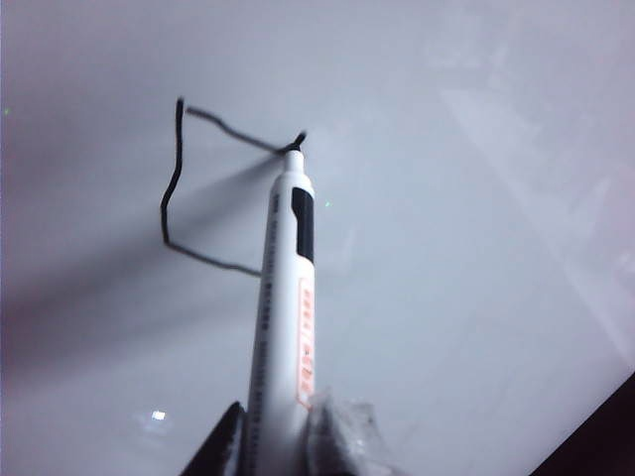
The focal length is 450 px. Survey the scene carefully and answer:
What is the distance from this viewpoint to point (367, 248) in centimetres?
18.6

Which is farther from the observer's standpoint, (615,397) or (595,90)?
(615,397)

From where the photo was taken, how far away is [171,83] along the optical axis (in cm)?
15.9

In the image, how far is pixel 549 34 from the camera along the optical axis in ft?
0.457

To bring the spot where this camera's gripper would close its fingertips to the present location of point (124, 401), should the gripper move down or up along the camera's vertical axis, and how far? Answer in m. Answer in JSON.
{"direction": "down", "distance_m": 0.058}

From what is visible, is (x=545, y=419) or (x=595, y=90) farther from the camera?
(x=545, y=419)

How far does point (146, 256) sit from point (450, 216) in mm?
132

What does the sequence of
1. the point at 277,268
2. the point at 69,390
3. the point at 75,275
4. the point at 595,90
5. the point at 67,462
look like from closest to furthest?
the point at 277,268 → the point at 595,90 → the point at 75,275 → the point at 69,390 → the point at 67,462

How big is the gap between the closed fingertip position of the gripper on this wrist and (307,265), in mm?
39

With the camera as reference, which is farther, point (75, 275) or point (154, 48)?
point (75, 275)

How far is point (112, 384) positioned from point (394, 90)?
218 millimetres

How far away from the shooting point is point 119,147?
173 millimetres

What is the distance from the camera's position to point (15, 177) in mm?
185

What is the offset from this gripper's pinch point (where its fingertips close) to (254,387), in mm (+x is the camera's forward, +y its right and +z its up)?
(1, -6, 5)

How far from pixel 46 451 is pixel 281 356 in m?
0.295

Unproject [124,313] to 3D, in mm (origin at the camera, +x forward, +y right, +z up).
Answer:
(222, -97, -38)

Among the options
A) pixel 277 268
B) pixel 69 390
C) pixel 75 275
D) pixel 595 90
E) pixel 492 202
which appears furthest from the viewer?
pixel 69 390

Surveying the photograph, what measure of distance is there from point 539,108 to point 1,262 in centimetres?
23.7

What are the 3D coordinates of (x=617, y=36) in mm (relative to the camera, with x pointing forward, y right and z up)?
(138, 90, 61)

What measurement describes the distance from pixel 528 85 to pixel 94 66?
0.147 meters

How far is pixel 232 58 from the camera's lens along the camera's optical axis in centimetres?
15.2

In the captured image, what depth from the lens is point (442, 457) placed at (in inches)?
10.22

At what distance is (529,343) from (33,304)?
0.239m

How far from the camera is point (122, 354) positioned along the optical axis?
0.239 metres

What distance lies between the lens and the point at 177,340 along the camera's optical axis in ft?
0.750

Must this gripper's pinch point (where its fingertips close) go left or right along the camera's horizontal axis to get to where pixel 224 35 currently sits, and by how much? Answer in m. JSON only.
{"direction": "left", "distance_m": 0.023}

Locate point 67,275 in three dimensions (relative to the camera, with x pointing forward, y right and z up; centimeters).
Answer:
(21.2, -11.9, -1.8)
